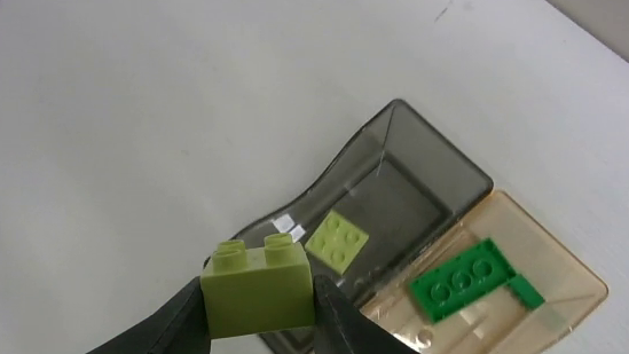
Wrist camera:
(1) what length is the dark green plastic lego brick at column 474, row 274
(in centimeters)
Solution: 6.3 cm
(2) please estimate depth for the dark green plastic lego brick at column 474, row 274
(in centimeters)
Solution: 29.4 cm
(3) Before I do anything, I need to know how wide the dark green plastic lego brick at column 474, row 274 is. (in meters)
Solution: 0.030 m
